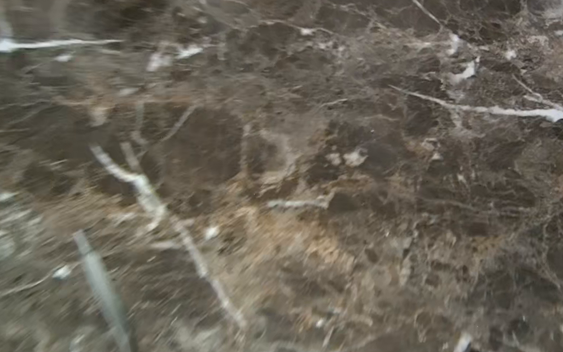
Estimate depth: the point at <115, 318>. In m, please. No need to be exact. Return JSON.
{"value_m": 0.25}
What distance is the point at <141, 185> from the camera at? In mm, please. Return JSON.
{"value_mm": 278}
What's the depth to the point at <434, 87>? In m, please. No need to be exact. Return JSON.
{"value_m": 0.26}
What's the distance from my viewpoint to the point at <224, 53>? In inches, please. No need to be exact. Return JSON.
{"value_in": 12}
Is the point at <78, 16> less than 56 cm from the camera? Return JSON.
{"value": true}
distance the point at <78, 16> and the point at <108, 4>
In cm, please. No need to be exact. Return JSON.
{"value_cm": 3}
